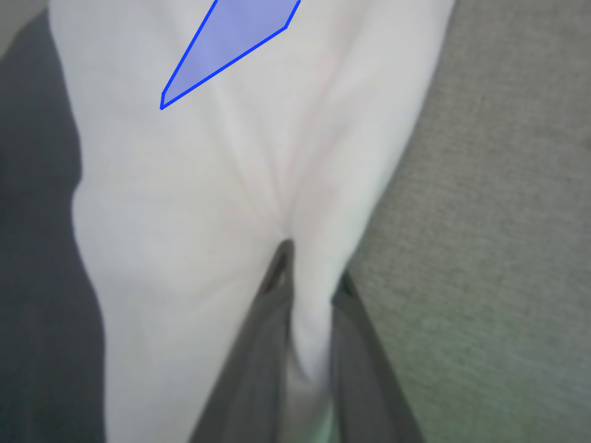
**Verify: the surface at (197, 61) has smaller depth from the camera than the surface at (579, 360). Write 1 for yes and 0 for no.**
0

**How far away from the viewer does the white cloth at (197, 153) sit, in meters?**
Around 0.120 m.

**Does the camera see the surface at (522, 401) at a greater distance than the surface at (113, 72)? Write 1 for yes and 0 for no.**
0

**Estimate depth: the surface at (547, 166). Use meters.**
Around 0.097 m.

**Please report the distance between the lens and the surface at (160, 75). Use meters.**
Around 0.139 m.

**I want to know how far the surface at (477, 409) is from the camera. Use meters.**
Around 0.091 m.

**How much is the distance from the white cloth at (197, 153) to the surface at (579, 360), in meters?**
Around 0.144 m.

